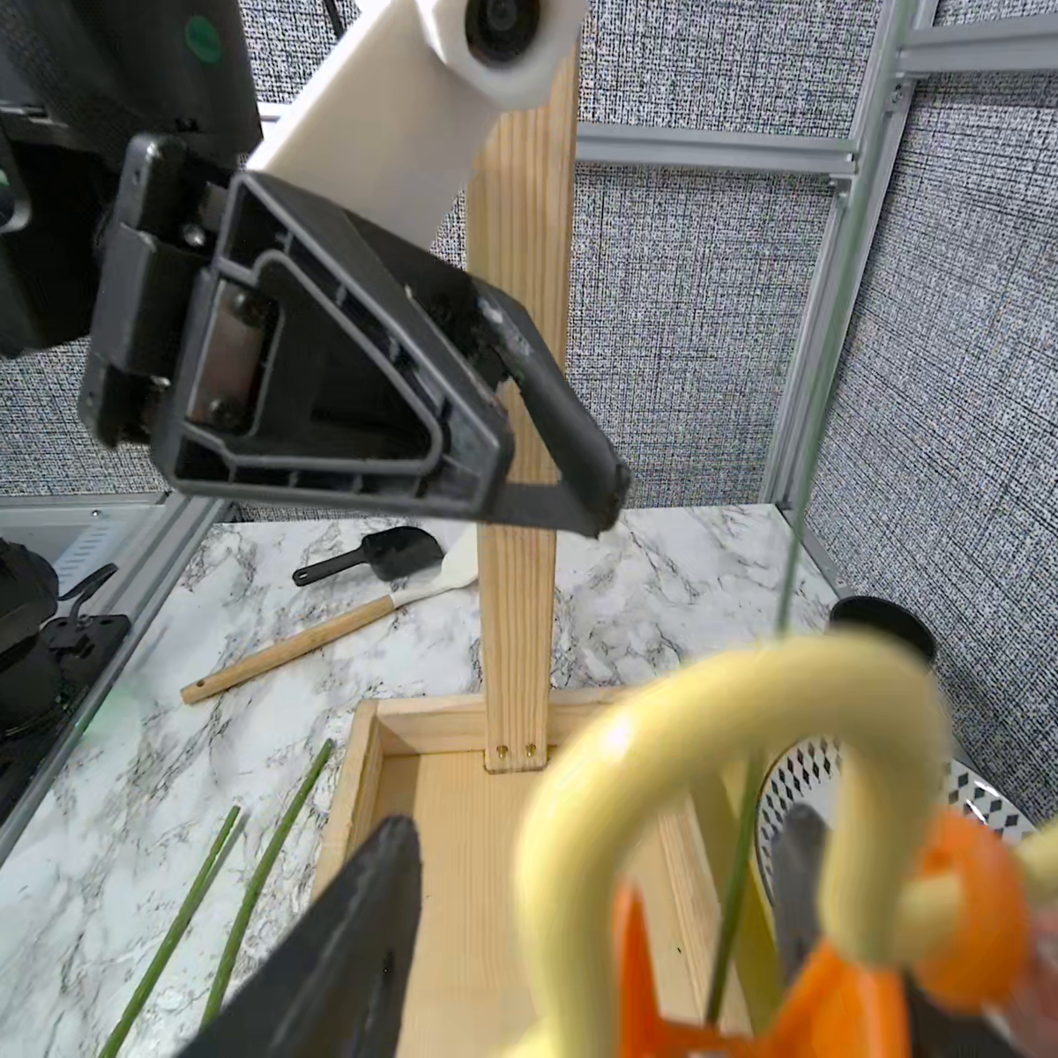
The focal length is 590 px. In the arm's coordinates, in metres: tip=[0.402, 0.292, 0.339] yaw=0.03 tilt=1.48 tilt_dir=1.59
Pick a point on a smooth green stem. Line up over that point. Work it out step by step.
Smooth green stem: at (264, 868)
Where the gripper would land: below the image
Offset right in the image ≈ -0.198 m
Offset up in the image ≈ 0.168 m
Image right, in the arm's axes = (cos(yaw), sin(yaw)) = (cos(0.03), sin(0.03)) = (1.000, 0.030)
Image up, in the arm's axes = (-sin(yaw), cos(yaw)) = (-0.030, 1.000)
Move = offset right · image right + offset up · image up = -0.198 · (1.000, 0.030) + 0.168 · (-0.030, 1.000) = (-0.203, 0.162) m
New position = tip + move = (0.402, 0.292) + (-0.203, 0.162) = (0.199, 0.454) m
Length of the move = √((-0.203)² + 0.162²) = 0.260 m
Lined up before moving (within 0.02 m)? 0.260 ≥ 0.02, so no
